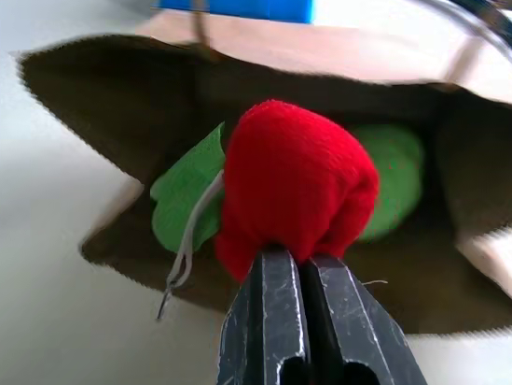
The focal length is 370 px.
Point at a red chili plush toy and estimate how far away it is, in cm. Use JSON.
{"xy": [301, 180], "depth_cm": 8.4}
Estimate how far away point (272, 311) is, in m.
0.063
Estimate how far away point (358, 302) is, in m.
0.068
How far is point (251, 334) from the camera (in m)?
0.061
